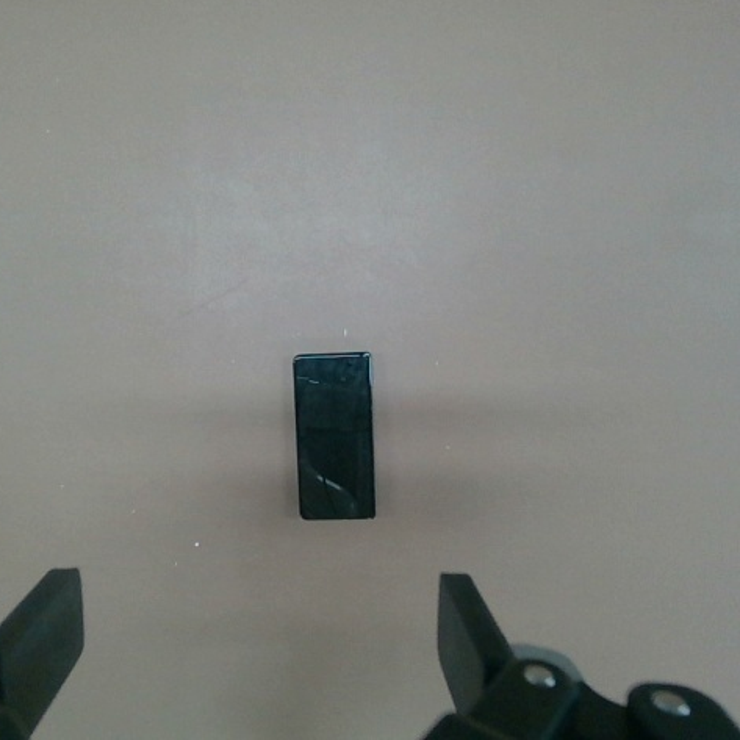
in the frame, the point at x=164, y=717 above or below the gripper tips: below
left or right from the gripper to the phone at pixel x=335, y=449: right
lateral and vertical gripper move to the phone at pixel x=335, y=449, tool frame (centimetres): right by 4.2, then down by 6.3
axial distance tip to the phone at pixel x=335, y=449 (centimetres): 39.6
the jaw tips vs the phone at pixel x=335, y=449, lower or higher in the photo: lower
